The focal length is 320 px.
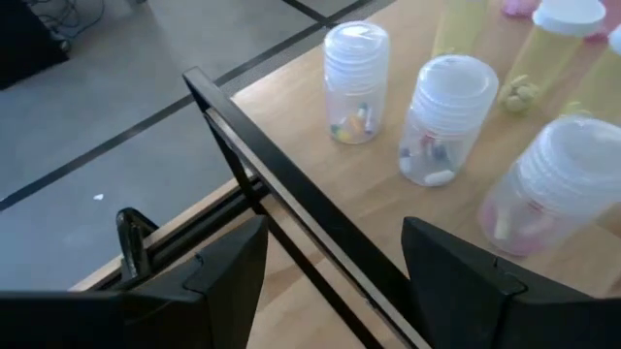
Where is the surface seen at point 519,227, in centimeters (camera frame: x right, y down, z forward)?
(8.9, 2.1, 13.4)

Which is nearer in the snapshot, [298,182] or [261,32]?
[298,182]

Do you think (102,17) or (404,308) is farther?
(102,17)

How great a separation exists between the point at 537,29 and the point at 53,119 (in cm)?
213.3

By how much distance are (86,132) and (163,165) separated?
53.3cm

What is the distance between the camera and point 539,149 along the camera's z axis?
0.114 m

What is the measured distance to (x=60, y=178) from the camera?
143.6 cm

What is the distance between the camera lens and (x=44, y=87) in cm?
181.7

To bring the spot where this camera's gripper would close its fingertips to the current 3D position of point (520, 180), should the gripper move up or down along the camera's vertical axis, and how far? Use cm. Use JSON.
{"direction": "up", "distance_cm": 1.8}

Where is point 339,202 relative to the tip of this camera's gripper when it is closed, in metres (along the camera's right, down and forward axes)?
(0.004, -0.006, 0.062)

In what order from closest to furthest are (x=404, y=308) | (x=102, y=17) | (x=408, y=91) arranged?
(x=404, y=308)
(x=408, y=91)
(x=102, y=17)

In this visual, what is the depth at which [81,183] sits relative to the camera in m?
1.410

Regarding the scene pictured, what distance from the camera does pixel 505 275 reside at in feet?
0.215

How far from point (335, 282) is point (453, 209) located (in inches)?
6.31

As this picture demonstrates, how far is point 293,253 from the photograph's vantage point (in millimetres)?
310

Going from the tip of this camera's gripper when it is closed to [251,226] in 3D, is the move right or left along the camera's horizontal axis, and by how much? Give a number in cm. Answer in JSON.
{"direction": "left", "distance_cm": 2.8}

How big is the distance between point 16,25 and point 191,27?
0.921 meters

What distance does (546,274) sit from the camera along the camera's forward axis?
0.277m

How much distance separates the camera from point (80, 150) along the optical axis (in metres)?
1.517

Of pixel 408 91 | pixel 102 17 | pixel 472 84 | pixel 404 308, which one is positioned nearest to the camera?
pixel 404 308

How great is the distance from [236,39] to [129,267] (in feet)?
6.171

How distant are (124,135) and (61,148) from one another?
31.9 centimetres

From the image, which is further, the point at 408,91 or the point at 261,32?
the point at 261,32

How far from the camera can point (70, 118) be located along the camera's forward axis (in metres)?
1.650

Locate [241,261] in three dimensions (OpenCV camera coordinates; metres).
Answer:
(-0.017, 0.020, 0.074)

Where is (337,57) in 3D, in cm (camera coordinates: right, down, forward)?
(1.2, -5.8, 15.0)

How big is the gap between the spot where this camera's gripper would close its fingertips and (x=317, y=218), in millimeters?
22
